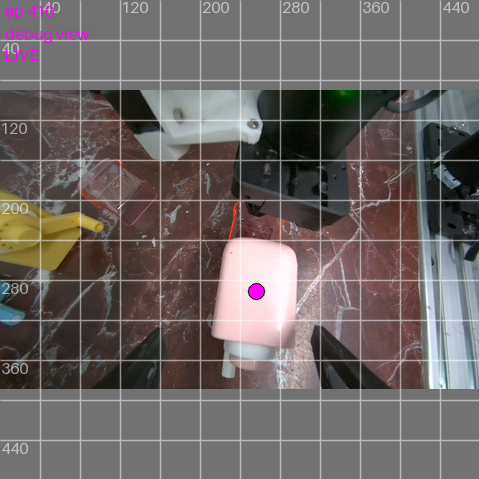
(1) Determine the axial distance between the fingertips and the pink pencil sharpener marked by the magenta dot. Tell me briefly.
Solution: About 1.9 centimeters along the axis.
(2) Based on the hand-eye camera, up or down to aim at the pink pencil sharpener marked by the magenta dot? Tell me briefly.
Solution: Head up to aim at the pink pencil sharpener marked by the magenta dot.
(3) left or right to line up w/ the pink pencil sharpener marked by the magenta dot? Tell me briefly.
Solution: I'm going with right.
